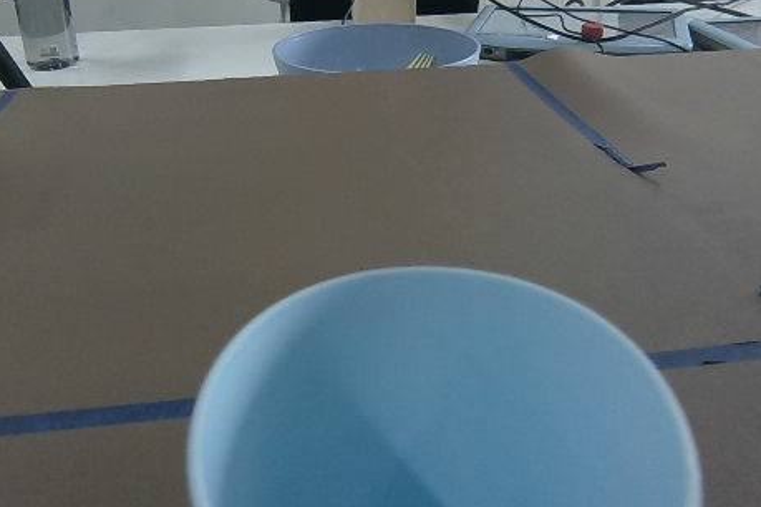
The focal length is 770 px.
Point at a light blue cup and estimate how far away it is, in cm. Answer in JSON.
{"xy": [407, 426], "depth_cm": 18.1}
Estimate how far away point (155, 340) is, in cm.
30.0
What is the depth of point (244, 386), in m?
0.158
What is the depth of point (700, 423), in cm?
25.2
